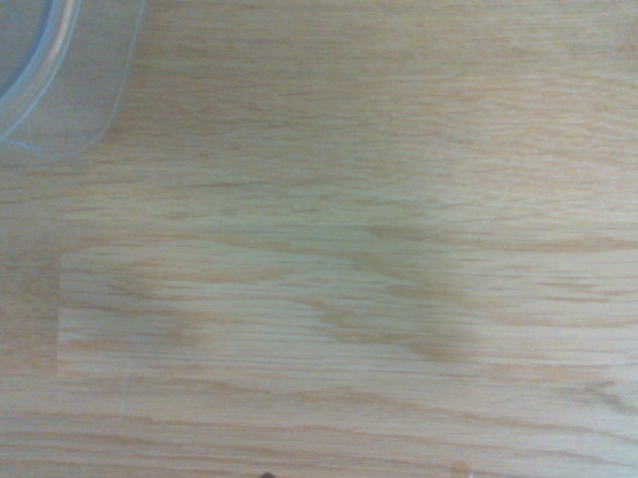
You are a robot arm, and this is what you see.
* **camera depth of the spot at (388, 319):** 8.8 inches
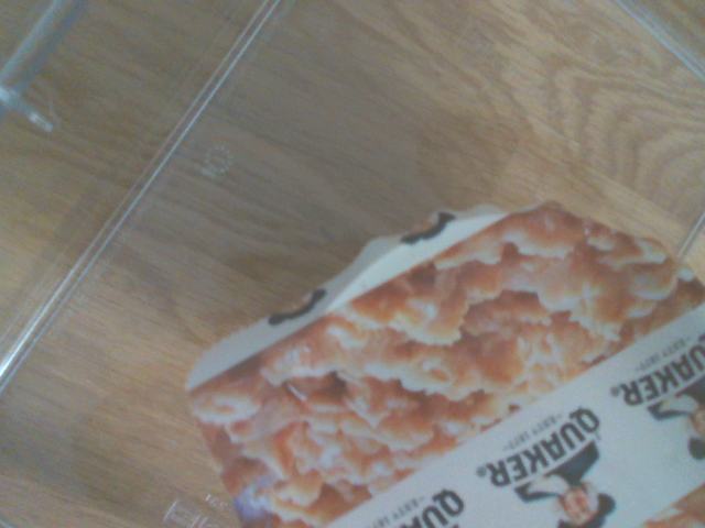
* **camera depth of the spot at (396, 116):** 7.8 inches
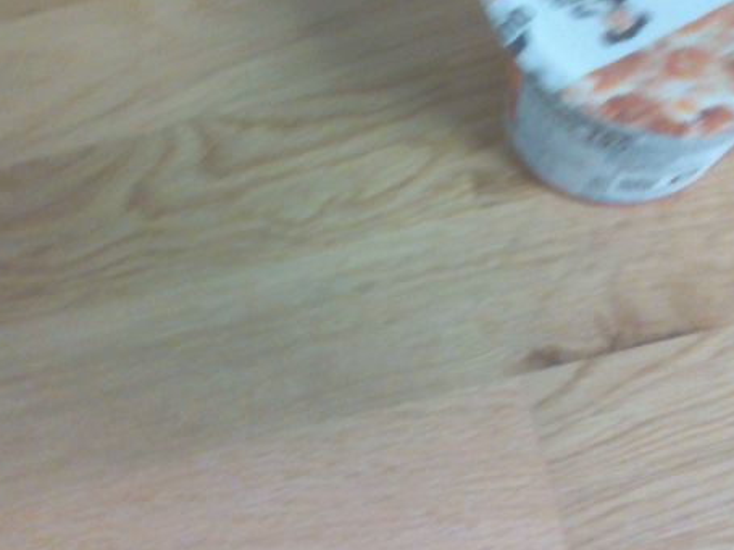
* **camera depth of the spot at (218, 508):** 11.5 inches
